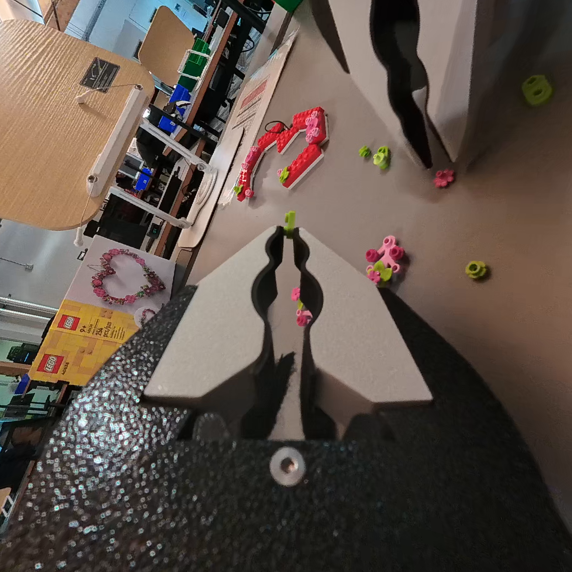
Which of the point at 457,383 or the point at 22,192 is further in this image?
the point at 22,192

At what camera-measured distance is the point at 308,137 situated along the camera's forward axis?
25.4 centimetres

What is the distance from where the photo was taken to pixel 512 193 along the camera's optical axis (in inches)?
4.73

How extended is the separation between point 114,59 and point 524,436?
2.262 feet

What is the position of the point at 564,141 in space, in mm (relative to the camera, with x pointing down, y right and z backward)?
(-56, 107, -110)

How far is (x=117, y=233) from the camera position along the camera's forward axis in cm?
262.3

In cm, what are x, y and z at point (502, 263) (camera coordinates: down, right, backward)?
(-1.0, 8.5, -11.7)

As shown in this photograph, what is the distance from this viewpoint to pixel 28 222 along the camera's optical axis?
0.38 m

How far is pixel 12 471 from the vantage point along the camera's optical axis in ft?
11.67

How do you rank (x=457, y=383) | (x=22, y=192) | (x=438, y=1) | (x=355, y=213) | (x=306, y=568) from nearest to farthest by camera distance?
1. (x=306, y=568)
2. (x=457, y=383)
3. (x=438, y=1)
4. (x=355, y=213)
5. (x=22, y=192)

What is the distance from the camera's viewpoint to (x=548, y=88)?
0.12 metres

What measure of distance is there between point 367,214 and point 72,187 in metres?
0.42

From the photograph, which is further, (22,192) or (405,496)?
(22,192)

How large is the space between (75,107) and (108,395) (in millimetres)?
554

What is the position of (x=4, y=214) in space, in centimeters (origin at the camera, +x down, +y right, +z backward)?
(-9.3, -35.7, -36.8)

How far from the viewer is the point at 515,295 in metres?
0.11

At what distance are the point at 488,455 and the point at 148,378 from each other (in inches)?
2.77

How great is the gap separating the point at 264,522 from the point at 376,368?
1.51 inches

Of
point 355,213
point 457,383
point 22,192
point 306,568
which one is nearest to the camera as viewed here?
point 306,568

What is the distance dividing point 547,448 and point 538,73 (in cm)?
14.9

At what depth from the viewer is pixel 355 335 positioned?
80mm

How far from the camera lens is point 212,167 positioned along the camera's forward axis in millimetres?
576

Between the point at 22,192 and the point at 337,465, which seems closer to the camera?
the point at 337,465
